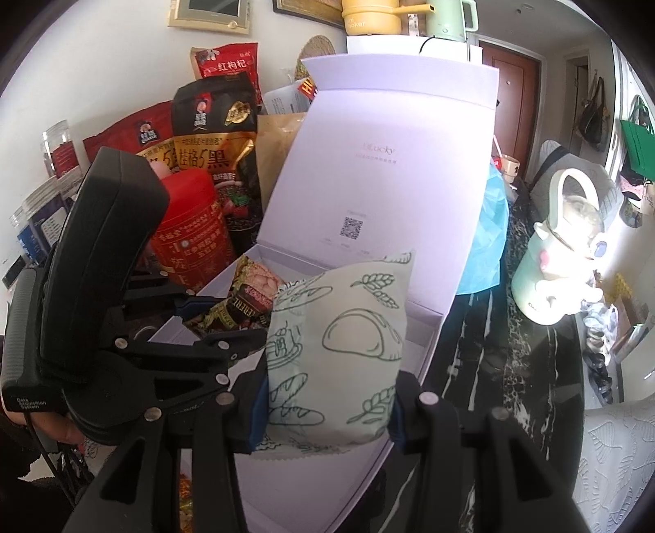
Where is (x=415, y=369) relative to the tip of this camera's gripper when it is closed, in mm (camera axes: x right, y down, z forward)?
(86, 45, 92)

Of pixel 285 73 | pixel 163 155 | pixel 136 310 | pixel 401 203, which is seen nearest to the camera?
pixel 136 310

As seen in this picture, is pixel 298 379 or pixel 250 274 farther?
pixel 250 274

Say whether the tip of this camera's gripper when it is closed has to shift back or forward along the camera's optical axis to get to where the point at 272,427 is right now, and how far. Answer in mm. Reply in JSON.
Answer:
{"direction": "back", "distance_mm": 43}

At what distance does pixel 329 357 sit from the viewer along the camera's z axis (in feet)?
0.271

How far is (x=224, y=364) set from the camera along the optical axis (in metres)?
0.128

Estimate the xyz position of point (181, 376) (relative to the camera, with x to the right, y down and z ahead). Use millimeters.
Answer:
(-68, 44, 100)

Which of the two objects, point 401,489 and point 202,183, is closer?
point 401,489

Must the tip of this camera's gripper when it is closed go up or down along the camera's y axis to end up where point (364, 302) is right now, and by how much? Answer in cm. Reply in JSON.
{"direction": "up", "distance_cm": 3.0}

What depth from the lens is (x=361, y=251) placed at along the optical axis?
0.234 m

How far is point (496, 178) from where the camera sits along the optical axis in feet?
0.775

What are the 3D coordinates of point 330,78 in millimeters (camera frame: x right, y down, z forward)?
(7, -253, 234)

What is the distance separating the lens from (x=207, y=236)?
0.847 ft

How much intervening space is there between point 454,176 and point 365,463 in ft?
0.853

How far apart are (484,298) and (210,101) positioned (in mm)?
448

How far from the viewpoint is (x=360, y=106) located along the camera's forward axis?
0.235 meters

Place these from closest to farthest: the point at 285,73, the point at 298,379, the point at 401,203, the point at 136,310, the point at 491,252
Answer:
the point at 298,379 < the point at 136,310 < the point at 401,203 < the point at 491,252 < the point at 285,73

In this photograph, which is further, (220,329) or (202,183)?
(202,183)

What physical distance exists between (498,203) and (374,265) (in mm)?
242

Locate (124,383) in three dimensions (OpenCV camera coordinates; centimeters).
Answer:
(-8.3, 4.1, 7.4)

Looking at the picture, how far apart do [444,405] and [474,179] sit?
0.666 ft

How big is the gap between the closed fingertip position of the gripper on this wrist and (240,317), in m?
0.072

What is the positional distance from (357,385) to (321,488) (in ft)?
0.497

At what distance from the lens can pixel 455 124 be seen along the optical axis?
0.623 ft

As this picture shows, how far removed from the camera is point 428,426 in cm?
6.4

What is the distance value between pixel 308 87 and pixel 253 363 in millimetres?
399

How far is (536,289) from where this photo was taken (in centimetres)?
21.1
